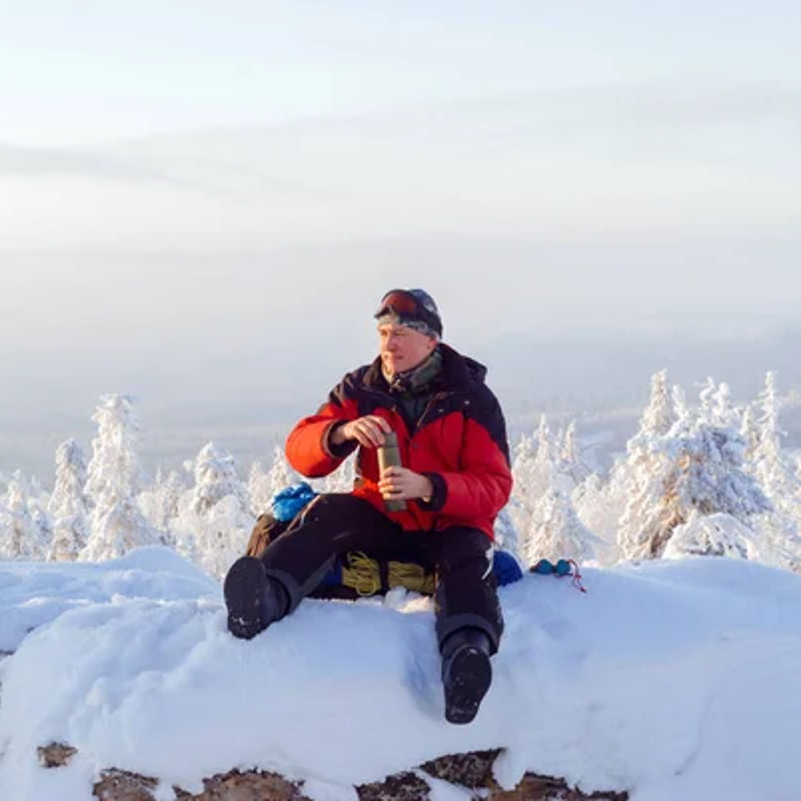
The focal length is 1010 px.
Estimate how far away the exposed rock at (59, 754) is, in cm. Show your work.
Endpoints: (37, 752), (77, 752)
True size ≈ 21.5 cm
Size in pixels = 77 - 37 = 40 px
Depth = focal length × true size / size in pixels = 1010 × 21.5 / 40 = 542.9 cm
